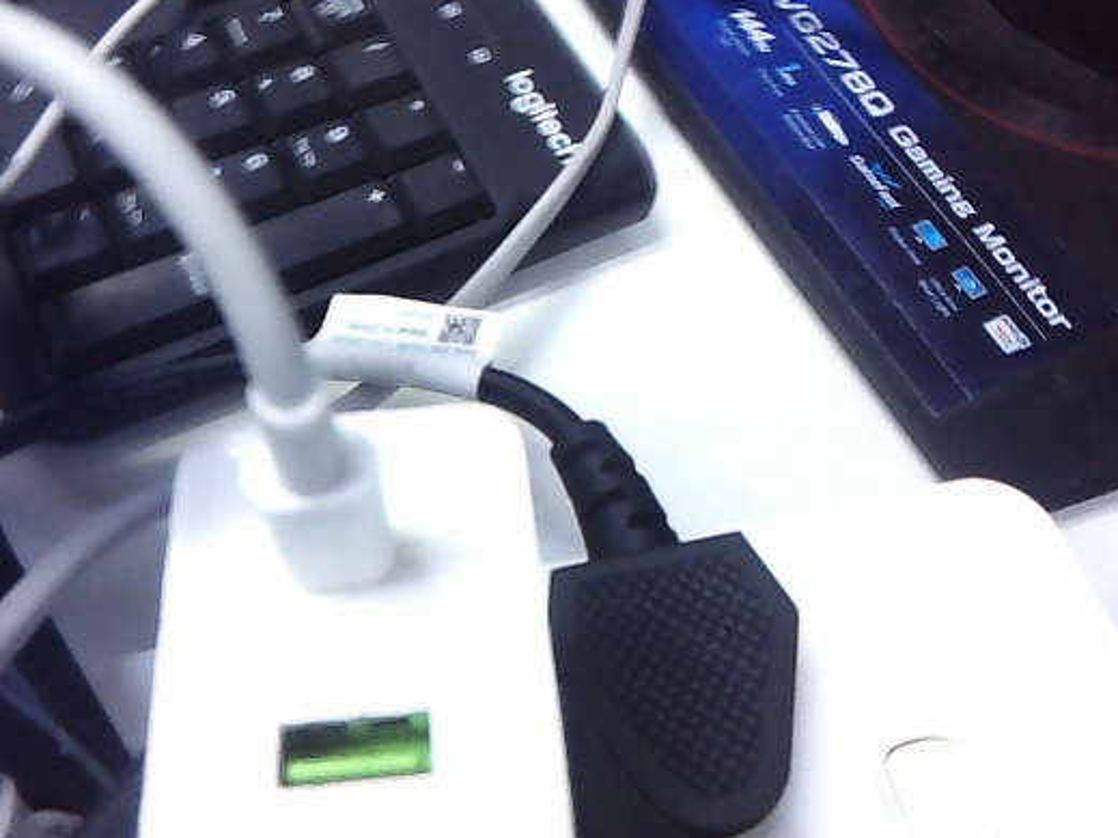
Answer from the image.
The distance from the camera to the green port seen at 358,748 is 81 mm.
